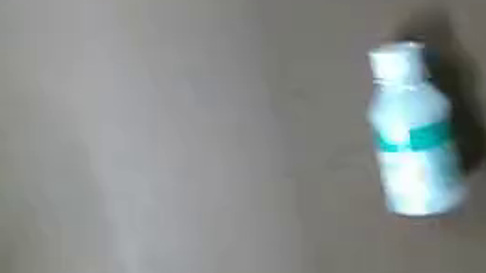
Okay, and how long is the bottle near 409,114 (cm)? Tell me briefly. Approximately 10.3 cm.
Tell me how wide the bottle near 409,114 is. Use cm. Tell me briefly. The bottle near 409,114: about 4.5 cm.
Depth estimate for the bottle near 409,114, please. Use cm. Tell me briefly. 41.9 cm or so.
